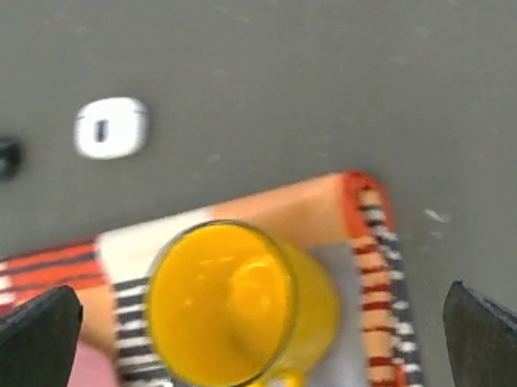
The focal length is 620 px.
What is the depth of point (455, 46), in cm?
38.2
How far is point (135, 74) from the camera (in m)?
0.479
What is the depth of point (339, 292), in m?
0.374
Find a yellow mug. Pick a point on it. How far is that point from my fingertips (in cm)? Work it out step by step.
Where the fingertips would meet: at (261, 298), depth ~ 14.9 cm
Yellow mug: at (238, 304), depth ~ 39.1 cm
Ahead = object depth - fingertip depth = 39.1 - 14.9 = 24.2 cm
Right of the fingertips ~ -2.0 cm
Down from the fingertips ~ 3.7 cm
Distance = sqrt(ahead**2 + right**2 + down**2) = sqrt(24.2**2 + (-2.0)**2 + 3.7**2) = 24.6 cm
